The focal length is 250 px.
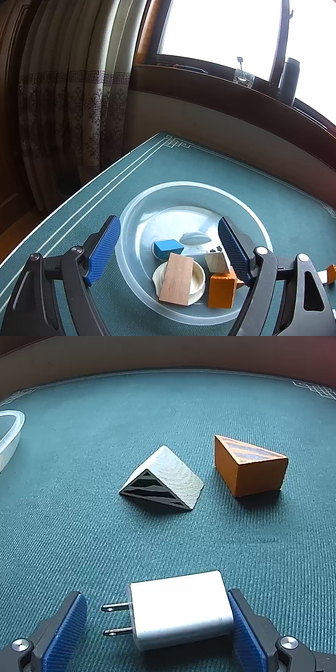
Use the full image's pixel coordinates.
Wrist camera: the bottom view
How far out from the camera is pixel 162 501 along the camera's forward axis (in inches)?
6.70

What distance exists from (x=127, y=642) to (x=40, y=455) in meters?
0.220

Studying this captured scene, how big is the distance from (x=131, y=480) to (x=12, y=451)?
17.6cm

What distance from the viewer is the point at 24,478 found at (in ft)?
0.707

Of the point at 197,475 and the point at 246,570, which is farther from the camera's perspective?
the point at 197,475

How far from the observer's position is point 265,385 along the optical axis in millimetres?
347

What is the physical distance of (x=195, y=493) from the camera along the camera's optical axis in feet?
0.566

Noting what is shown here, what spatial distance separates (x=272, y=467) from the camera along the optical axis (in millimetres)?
158

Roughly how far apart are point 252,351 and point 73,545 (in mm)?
488

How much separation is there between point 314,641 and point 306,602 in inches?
0.88

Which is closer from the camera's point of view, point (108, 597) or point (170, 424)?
point (108, 597)

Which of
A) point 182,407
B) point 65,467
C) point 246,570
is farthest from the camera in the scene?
point 182,407

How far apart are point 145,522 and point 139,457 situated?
0.255 feet

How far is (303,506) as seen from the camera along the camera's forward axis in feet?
0.528

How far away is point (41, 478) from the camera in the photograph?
21.1 cm

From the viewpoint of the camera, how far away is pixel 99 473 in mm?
205

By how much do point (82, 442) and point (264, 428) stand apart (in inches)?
7.60

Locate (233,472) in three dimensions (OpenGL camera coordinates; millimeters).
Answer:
(44, 22, -160)

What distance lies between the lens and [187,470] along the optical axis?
177 mm

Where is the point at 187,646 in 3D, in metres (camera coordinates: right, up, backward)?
(0.010, -0.067, -0.103)

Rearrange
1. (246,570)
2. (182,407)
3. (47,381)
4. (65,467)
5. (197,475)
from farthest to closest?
(47,381), (182,407), (65,467), (197,475), (246,570)

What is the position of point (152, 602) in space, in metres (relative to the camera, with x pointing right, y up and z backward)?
(-0.006, -0.041, -0.099)
